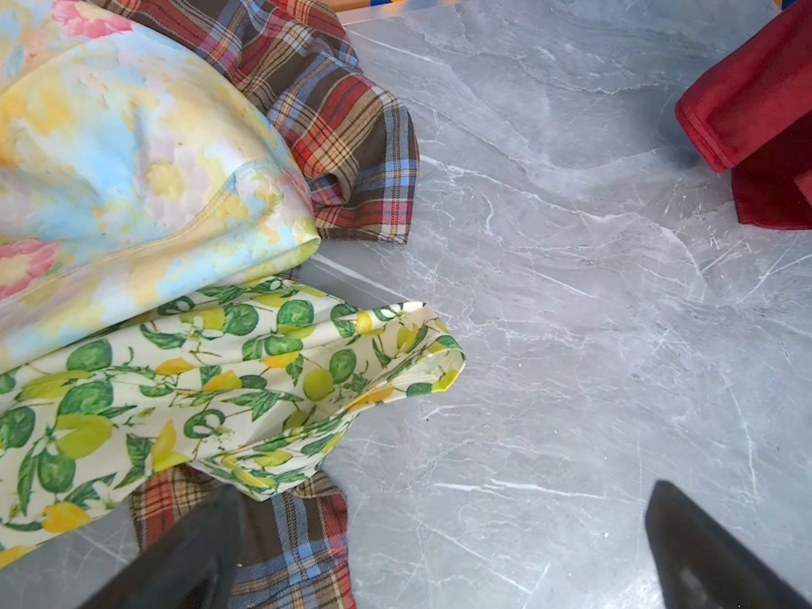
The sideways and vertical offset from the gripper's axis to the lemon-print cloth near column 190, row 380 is 14.4 cm to the left and 7.1 cm down.
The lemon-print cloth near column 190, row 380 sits 20.4 cm from the gripper's fingertips.
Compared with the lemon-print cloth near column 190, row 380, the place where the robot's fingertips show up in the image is lower.
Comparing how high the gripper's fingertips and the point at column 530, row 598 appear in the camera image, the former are higher.
